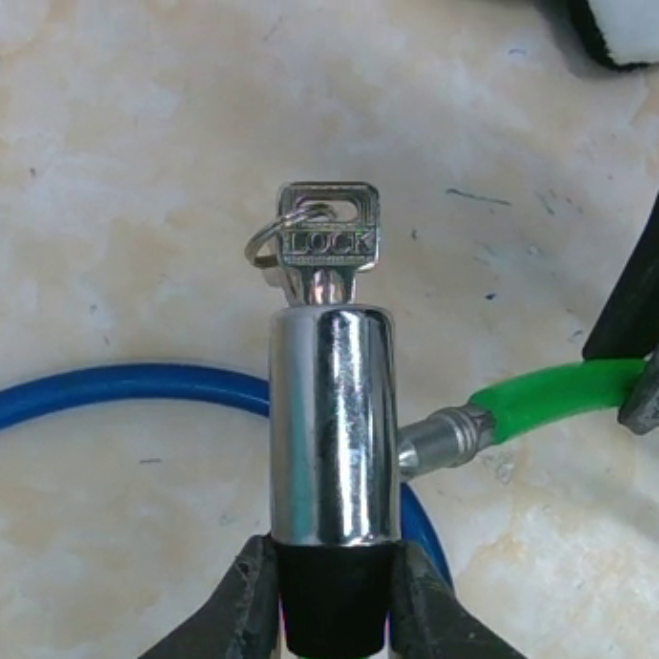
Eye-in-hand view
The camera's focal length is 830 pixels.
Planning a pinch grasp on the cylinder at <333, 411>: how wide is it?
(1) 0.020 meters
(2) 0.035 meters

(1)

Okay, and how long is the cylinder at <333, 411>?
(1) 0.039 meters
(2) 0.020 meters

(1)

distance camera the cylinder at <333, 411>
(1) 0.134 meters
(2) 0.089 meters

(1)

